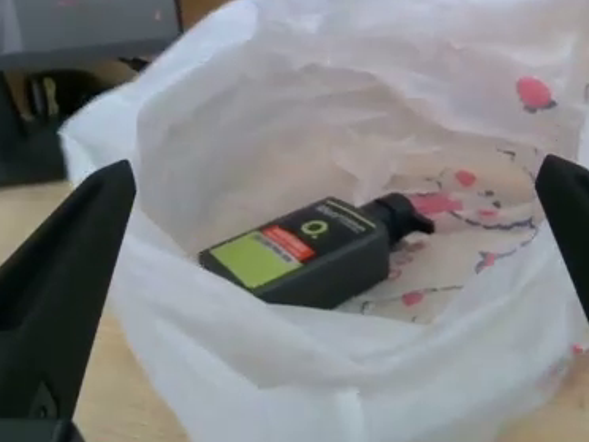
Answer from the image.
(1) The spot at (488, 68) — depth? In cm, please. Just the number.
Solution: 37.8
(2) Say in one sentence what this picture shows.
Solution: A dark pump bottle with a green and red label lies inside an open white plastic bag, seen between two black gripper fingers.
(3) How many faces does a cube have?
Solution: Six faces
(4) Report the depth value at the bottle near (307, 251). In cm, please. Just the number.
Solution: 29.2
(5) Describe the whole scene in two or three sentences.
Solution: An open white plastic bag with a red and dark printed pattern sits on a light wood-coloured surface, with a black pump bottle lying inside it. Black gripper fingers reach in from the left and right edges. A grey object and some dark items are blurred in the upper left background.
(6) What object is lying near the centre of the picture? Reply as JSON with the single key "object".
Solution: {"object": "pump bottle"}
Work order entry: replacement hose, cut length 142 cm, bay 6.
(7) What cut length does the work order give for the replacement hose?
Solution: 142 cm
